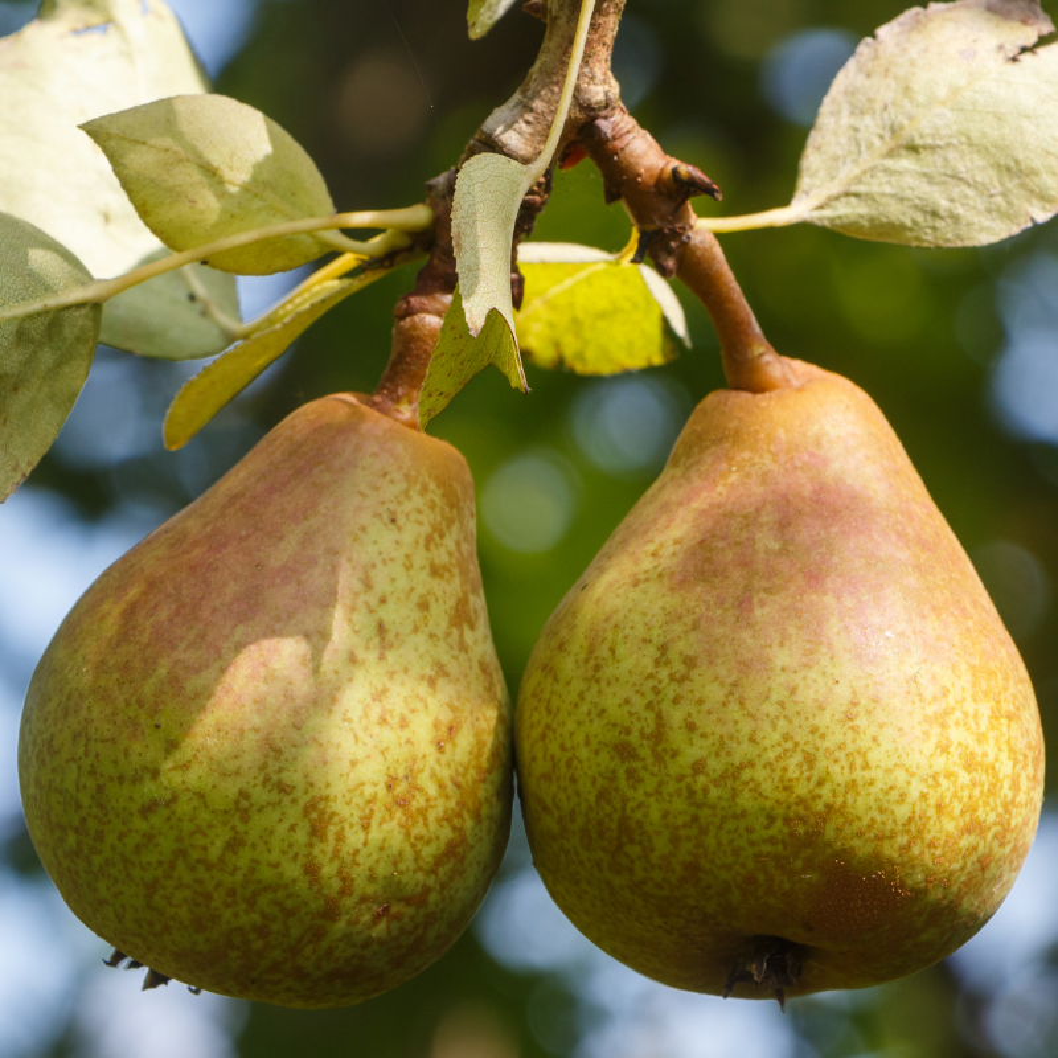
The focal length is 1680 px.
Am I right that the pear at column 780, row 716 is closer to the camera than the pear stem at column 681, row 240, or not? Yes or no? Yes
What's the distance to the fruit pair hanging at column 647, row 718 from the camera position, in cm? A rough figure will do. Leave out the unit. 22
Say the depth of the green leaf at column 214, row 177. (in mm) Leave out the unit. 233
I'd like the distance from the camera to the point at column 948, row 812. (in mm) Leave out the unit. 221
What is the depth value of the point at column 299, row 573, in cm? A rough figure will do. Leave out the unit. 23
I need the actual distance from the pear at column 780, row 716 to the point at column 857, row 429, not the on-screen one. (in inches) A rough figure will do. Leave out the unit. 2
